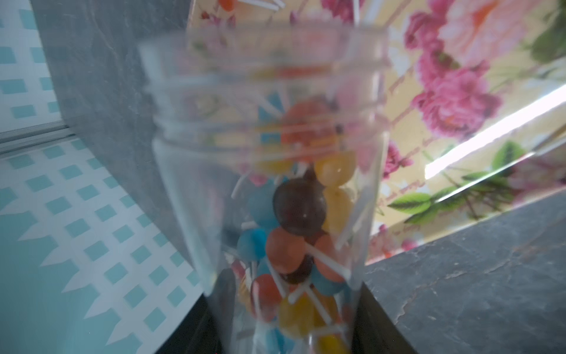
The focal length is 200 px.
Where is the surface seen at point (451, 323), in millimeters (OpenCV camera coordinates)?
(132, 113, 157)

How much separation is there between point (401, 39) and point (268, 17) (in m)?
0.077

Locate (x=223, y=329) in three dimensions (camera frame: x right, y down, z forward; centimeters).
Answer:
(-2.0, 4.7, 6.3)

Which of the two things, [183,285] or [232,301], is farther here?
[183,285]

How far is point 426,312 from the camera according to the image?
16.4cm

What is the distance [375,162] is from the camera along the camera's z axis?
5.10 inches

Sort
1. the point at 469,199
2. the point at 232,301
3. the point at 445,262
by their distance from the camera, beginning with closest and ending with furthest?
the point at 232,301
the point at 469,199
the point at 445,262

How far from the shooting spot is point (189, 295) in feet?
1.517

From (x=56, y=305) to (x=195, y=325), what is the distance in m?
0.507

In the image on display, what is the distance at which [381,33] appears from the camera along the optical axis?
100 millimetres

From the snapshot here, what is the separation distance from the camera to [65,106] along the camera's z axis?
35.8 centimetres

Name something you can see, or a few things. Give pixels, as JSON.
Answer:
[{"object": "clear jar", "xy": [266, 138]}]

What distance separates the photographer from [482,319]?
0.143 metres

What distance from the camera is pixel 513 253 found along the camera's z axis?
0.116 meters

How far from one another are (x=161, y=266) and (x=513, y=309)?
1.853 feet

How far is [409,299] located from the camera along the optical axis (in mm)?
167

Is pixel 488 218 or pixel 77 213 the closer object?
pixel 488 218

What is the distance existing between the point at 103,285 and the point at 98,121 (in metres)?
0.306
